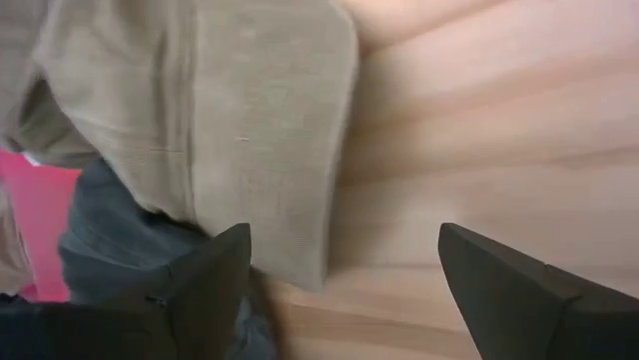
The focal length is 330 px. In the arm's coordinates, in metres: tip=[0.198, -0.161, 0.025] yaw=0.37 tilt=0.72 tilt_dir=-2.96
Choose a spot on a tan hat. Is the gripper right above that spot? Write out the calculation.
Tan hat: pixel (251, 120)
Spot straight below the gripper: (399, 211)
Offset right in the picture ≈ -0.041 m
Offset up in the picture ≈ 0.038 m
Picture right, in the arm's axes = (cos(yaw), sin(yaw)) = (cos(0.37), sin(0.37)) = (0.932, 0.362)
Picture up, in the arm's axes = (-sin(yaw), cos(yaw)) = (-0.362, 0.932)
Move = offset right · picture right + offset up · picture up = -0.041 · (0.932, 0.362) + 0.038 · (-0.362, 0.932) = (-0.052, 0.021) m
Target = tip + move = (0.198, -0.161) + (-0.052, 0.021) = (0.146, -0.140) m
Length of the move = √((-0.052)² + 0.021²) = 0.056 m
Lined up (within 0.02 m)? 0.056 ≥ 0.02, so no
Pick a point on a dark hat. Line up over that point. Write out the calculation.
Dark hat: pixel (111, 240)
Spot straight below the gripper: (399, 211)
Offset right in the picture ≈ -0.128 m
Offset up in the picture ≈ -0.026 m
Picture right, in the arm's axes = (cos(yaw), sin(yaw)) = (cos(0.37), sin(0.37)) = (0.932, 0.362)
Picture up, in the arm's axes = (-sin(yaw), cos(yaw)) = (-0.362, 0.932)
Move = offset right · picture right + offset up · picture up = -0.128 · (0.932, 0.362) + (-0.026) · (-0.362, 0.932) = (-0.110, -0.071) m
Target = tip + move = (0.198, -0.161) + (-0.110, -0.071) = (0.088, -0.232) m
Length of the move = √((-0.110)² + (-0.071)²) = 0.131 m
Lined up to begin with (within 0.02 m)? 0.131 ≥ 0.02, so no
